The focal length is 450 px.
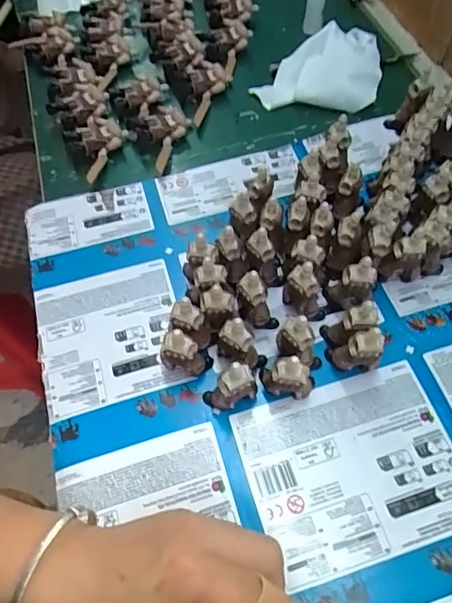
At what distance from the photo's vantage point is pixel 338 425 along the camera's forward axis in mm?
309

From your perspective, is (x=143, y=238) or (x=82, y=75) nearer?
(x=143, y=238)

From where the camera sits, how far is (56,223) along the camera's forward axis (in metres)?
0.40

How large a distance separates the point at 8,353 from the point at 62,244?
0.60 m

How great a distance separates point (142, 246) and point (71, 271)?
2.44 inches

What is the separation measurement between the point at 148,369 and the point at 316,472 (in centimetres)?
13.6

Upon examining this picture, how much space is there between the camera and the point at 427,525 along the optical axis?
0.906ft

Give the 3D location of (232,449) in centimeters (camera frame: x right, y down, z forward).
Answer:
(0.5, 9.9, 30.5)

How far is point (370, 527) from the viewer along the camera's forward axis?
0.909 ft

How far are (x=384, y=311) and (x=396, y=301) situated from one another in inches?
0.54

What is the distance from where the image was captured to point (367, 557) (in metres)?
0.27

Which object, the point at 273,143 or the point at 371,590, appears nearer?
the point at 371,590

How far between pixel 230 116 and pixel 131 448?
0.33 m

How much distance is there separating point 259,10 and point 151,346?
0.43 meters

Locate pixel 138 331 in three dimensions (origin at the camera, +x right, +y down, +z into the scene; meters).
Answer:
(-0.066, 0.023, 0.345)

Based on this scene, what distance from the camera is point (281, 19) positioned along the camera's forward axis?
527 millimetres

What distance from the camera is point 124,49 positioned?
19.46 inches

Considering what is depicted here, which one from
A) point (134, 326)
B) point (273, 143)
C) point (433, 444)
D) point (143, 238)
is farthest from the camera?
point (273, 143)

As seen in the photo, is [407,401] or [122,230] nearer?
[407,401]

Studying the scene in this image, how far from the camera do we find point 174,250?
1.257ft

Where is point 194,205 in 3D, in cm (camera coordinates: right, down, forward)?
(-2.8, -8.6, 40.7)

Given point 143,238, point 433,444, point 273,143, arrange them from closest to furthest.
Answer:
point 433,444
point 143,238
point 273,143

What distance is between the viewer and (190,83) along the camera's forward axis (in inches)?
17.98
